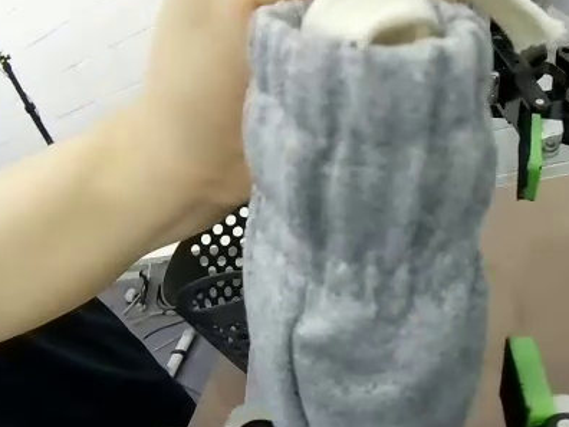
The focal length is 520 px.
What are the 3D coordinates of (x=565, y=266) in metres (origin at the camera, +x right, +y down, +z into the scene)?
(0.366, 0.072, 0.610)

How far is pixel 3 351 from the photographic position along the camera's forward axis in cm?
51.1

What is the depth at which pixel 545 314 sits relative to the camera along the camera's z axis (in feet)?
1.871

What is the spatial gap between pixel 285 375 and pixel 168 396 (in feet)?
2.278

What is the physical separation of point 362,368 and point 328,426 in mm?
16

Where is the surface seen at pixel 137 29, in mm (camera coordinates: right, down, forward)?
(-570, -694, 1847)

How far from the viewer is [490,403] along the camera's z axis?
0.514 metres

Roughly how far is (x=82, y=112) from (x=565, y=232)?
2058 millimetres

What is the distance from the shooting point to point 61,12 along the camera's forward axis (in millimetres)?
1891

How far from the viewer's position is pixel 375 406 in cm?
9.0

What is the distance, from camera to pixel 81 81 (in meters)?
2.074

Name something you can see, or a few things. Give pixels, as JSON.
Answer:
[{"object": "cloth", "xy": [367, 278]}]

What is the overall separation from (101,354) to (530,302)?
0.560 meters

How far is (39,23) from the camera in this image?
1.956 metres

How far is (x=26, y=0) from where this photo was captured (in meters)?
1.901
